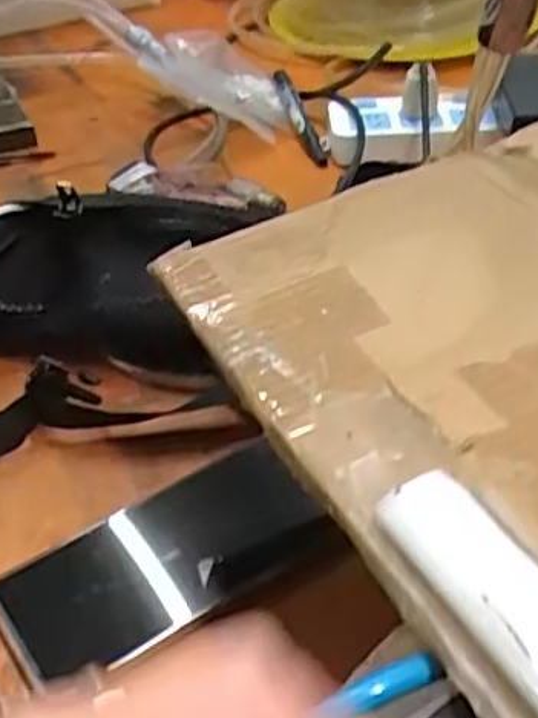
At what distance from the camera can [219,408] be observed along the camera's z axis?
1.581 ft

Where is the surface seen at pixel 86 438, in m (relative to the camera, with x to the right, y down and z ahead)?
(-0.102, 0.044, 0.486)

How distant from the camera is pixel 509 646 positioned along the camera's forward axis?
0.198 m

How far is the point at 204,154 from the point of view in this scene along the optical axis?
710 mm

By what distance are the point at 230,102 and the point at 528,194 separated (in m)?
0.412

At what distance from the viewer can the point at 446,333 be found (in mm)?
311

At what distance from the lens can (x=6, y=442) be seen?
477 mm

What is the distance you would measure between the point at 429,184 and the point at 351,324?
0.111 meters

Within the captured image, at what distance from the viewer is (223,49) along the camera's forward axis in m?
0.900

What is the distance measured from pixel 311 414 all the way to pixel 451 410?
0.151 feet

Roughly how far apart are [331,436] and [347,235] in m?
0.123

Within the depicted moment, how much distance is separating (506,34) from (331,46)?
20.90 inches

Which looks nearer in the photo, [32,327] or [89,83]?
[32,327]

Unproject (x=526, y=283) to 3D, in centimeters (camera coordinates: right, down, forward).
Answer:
(9.9, -2.9, 33.2)

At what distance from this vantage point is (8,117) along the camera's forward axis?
0.801 m

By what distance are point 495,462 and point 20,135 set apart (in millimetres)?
644

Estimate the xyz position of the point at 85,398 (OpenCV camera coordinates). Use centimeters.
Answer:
(-10.4, 2.2, 49.4)

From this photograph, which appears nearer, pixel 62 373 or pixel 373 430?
pixel 373 430

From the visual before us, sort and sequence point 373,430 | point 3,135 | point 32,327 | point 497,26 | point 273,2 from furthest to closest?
point 273,2
point 3,135
point 32,327
point 497,26
point 373,430

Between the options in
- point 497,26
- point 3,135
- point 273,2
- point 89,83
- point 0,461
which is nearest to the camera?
point 497,26

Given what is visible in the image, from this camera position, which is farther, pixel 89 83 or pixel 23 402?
pixel 89 83

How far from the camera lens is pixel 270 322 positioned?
332 millimetres

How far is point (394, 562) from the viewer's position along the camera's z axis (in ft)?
0.759
